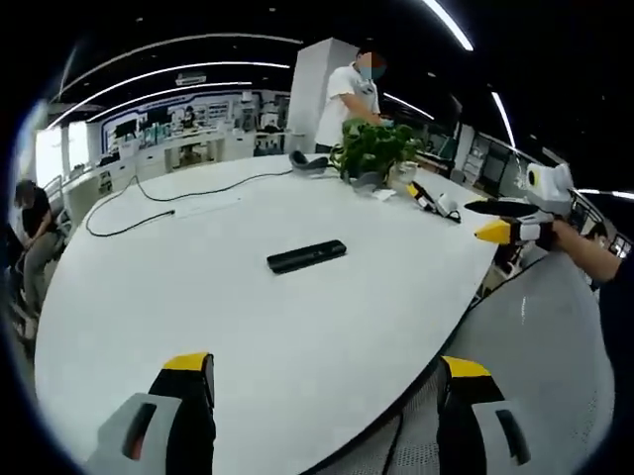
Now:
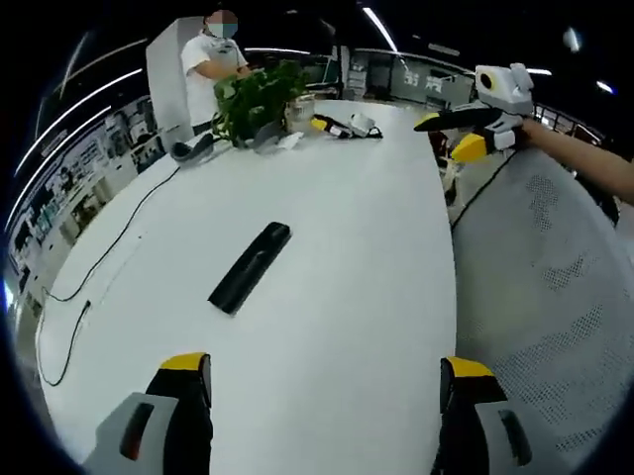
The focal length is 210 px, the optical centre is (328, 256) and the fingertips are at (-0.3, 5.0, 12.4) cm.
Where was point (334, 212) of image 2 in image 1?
[384, 255]
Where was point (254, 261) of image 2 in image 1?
[311, 254]
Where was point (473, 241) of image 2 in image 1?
[479, 327]
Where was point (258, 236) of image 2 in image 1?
[322, 242]
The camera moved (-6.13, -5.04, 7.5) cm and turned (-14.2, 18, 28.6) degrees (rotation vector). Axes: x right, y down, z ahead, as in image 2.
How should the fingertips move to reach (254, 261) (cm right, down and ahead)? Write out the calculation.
In image 1: (311, 254)
Lens distortion: small
With the camera's turn undone = (311, 254) rotated by (14.2, -18, -28.6) degrees = (229, 227)
Disparity in y = 227 - 261 = -34 px
Pixels from centre = 227 - 256 = -29 px
Depth = (focal length * move down - pixels from centre * move ahead) / disparity = (210 * (-5.04) - (-29) * 7.5) / (-34) = (-1058.4 - (-217.5)) / (-34) = -840.9 / (-34) = 24.7 cm
Right of the camera: about -9.2 cm
Down from the camera: about 0.6 cm
From the fingertips = (right, down, depth) - fingertips = (-9.2, 0.6, 24.7) - (-0.3, 5.0, 12.4) = (-8.9, -4.4, 12.3) cm
Between the fingers? no
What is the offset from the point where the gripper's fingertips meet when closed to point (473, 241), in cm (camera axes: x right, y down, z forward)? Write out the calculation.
In image 1: (479, 327)
Lens distortion: too large to triangulate
Depth: about 25.5 cm
Right of the camera: about 21.2 cm
Down from the camera: about -2.1 cm
From the fingertips = (right, down, depth) - fingertips = (21.2, -2.1, 25.5) - (-0.3, 5.0, 12.4) = (21.5, -7.1, 13.1) cm
Between the fingers? no
